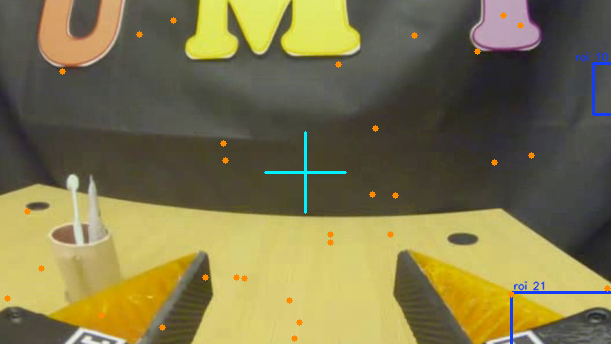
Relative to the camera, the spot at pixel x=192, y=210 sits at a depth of 73 cm.
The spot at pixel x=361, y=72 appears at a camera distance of 63 cm.
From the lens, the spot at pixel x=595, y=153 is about 59 cm away.
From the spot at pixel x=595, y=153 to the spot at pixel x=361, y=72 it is 52 cm.
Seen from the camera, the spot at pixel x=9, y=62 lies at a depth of 69 cm.
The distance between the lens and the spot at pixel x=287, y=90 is 65 cm.
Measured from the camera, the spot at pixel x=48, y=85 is 70 cm away.
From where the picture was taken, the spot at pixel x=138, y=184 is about 73 cm away.
